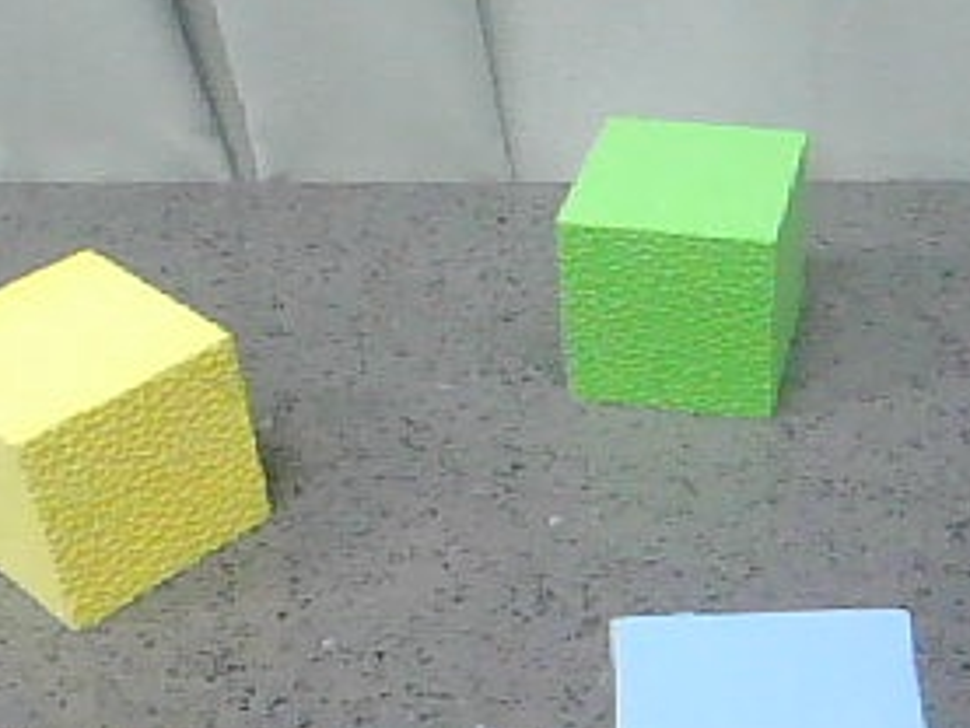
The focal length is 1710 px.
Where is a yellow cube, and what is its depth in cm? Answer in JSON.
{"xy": [82, 435], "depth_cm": 40.1}
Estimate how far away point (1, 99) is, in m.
0.58
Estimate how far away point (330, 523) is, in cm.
45.7
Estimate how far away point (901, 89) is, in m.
0.58
